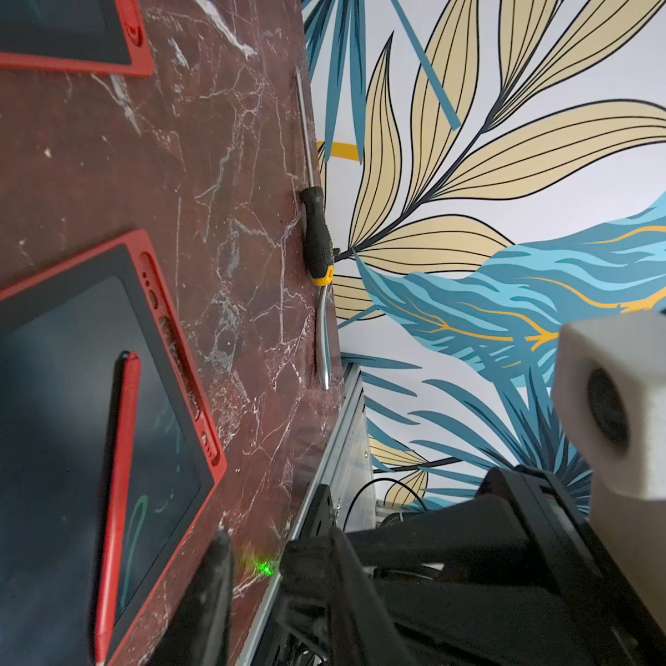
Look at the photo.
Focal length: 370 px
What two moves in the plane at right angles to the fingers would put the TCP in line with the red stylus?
64 mm to the left, 2 mm up.

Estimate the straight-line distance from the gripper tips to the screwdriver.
292 mm.

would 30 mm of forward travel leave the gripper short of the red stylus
Yep.

